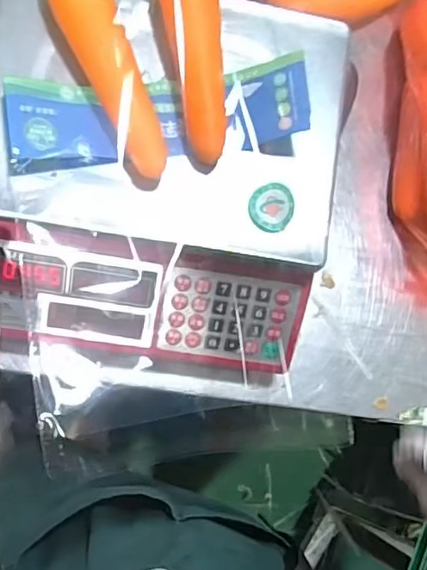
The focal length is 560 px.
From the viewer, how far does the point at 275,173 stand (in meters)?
0.477

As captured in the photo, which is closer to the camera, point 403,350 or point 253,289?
point 253,289

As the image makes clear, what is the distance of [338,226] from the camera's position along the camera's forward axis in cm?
59.8

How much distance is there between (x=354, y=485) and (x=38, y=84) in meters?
1.132

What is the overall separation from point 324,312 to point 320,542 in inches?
30.58

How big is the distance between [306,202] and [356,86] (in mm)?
220

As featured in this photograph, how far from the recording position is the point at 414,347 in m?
0.595

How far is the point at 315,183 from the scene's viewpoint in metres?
0.485

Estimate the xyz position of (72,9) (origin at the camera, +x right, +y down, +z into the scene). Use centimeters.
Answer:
(-10.9, -20.7, 44.8)

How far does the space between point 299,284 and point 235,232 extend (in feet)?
0.260

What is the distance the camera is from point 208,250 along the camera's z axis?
466mm

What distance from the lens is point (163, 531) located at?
40.4 cm

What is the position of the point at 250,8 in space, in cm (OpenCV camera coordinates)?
(3.0, -23.1, 51.0)

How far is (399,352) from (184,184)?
11.47 inches

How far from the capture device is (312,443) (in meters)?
1.308

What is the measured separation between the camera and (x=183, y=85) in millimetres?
447

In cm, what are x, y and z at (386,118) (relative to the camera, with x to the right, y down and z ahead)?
(18.5, -17.6, 64.7)

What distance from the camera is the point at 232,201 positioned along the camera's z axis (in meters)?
0.472

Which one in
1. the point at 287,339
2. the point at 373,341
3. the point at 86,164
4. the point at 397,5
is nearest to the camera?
the point at 86,164

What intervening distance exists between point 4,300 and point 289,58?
1.004 ft

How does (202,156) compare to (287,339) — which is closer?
(202,156)

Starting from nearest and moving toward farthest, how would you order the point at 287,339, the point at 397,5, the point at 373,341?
the point at 287,339
the point at 373,341
the point at 397,5

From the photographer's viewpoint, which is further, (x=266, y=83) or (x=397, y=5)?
(x=397, y=5)
